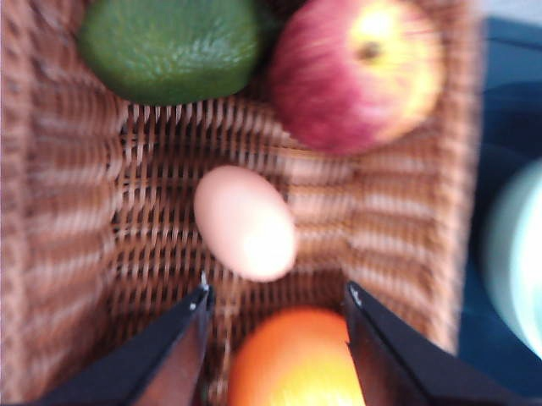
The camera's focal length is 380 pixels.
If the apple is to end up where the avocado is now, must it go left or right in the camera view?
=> left
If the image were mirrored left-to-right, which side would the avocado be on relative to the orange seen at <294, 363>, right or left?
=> right
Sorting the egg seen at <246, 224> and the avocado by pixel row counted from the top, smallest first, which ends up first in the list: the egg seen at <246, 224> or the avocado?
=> the avocado
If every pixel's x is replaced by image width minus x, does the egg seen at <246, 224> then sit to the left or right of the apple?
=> right
